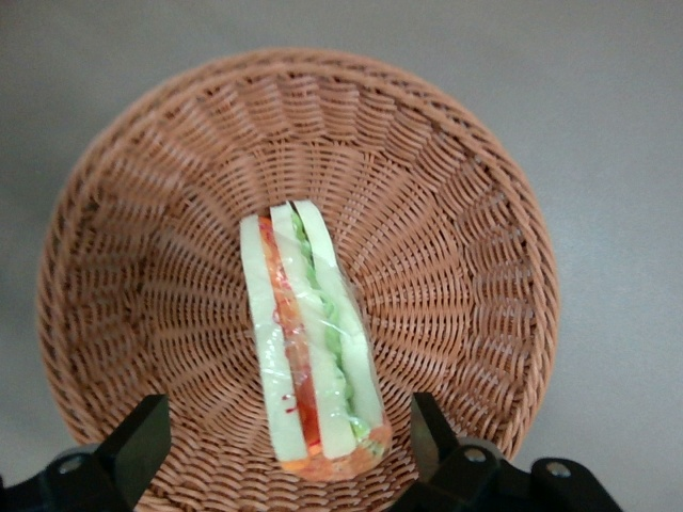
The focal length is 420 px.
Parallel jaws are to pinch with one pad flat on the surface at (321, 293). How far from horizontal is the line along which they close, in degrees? 38°
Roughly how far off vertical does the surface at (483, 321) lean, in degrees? 32°
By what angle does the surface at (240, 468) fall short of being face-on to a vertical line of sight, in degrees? 48°
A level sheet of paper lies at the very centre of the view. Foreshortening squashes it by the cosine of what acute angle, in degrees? 5°
